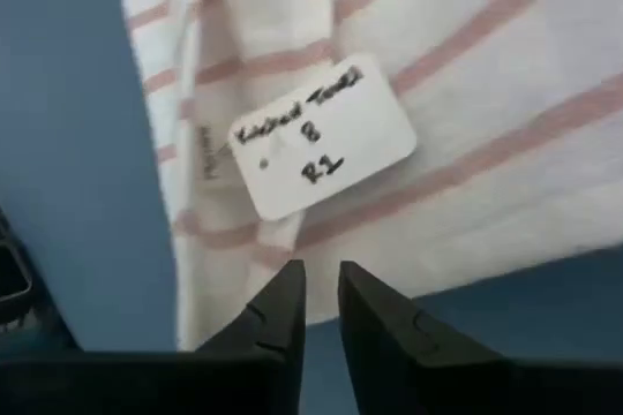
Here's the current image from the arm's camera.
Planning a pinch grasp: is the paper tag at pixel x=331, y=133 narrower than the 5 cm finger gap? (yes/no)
Yes.
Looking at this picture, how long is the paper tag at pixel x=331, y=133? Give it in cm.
6 cm.
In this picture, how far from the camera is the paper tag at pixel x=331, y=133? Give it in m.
0.12 m.
